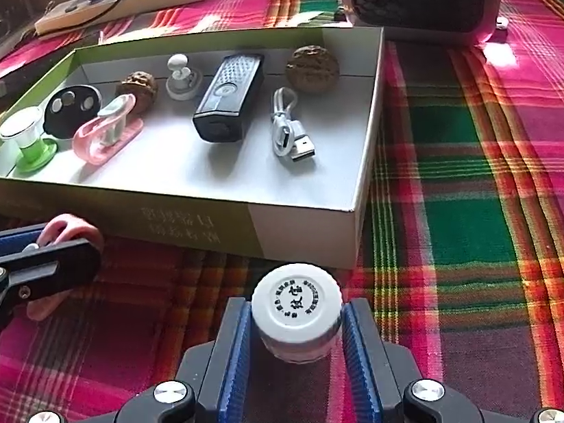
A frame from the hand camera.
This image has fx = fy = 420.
Q: From the camera's view, compared with the box at (186,217), is the small white-capped jar at (297,310) right or left?
Options: right | left
A: right
Q: In the image, should the small white-capped jar at (297,310) move up or down to reach the box at (186,217)?
Options: up | down
A: up
Q: width of the small white-capped jar at (297,310) less than 0.06 metres?
Options: Yes | No
A: Yes
